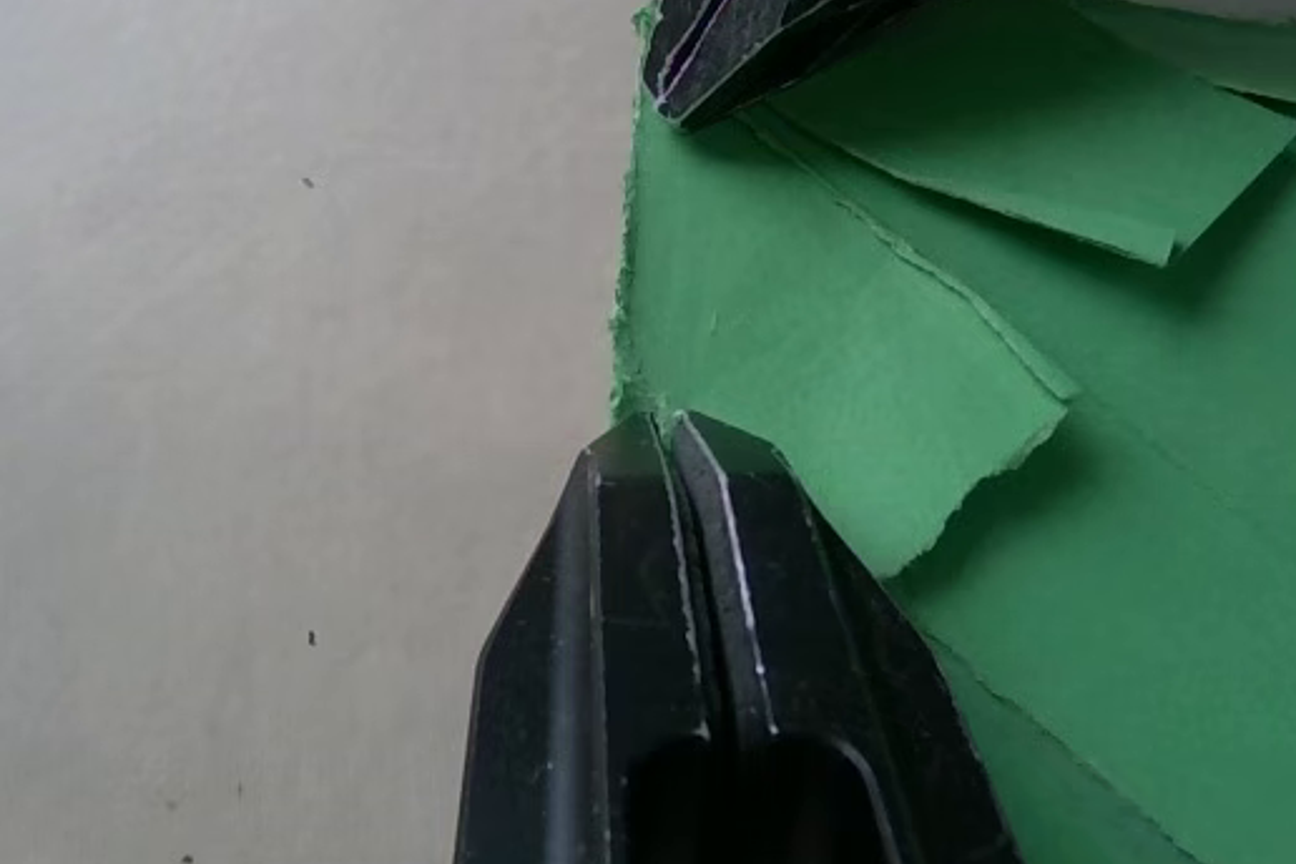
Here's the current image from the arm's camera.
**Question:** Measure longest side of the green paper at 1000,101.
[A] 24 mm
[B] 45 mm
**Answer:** B

